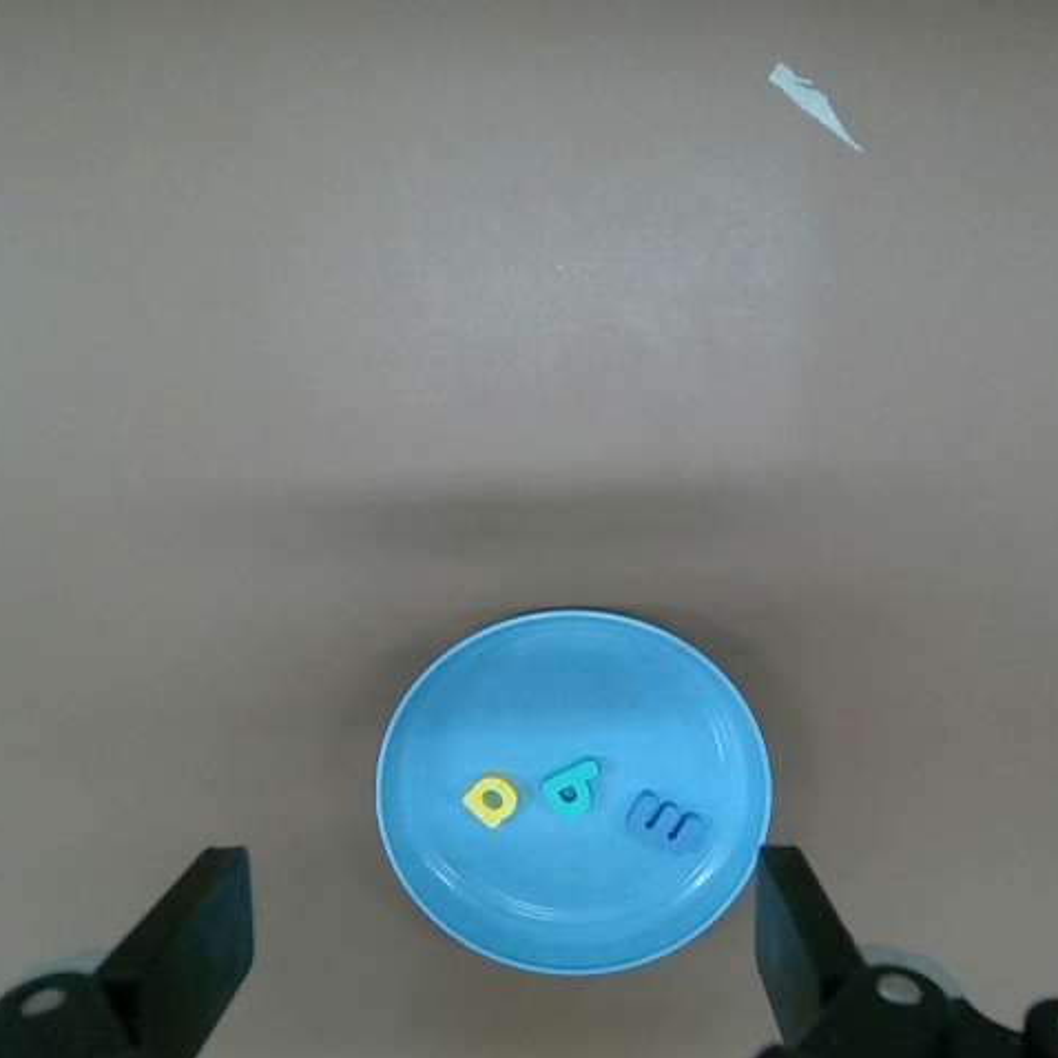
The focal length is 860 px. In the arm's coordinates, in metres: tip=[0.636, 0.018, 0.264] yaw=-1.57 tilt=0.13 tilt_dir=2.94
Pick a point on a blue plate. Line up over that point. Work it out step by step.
Blue plate: pixel (576, 769)
Going straight down, the gripper lands at: (553, 548)
Gap right in the picture ≈ 0.010 m
Gap up in the picture ≈ -0.113 m
Picture right, in the arm's axes = (cos(yaw), sin(yaw)) = (cos(-1.57), sin(-1.57)) = (0.001, -1.000)
Picture up, in the arm's axes = (-sin(yaw), cos(yaw)) = (1.000, 0.001)
Move = gap right × picture right + gap up × picture up = 0.010 × (0.001, -1.000) + (-0.113) × (1.000, 0.001) = (-0.113, -0.010) m
Target = tip + move = (0.636, 0.018) + (-0.113, -0.010) = (0.523, 0.008) m
Length of the move = √((-0.113)² + (-0.010)²) = 0.113 m
Lined up before the move (within 0.02 m)? 0.113 ≥ 0.02, so no
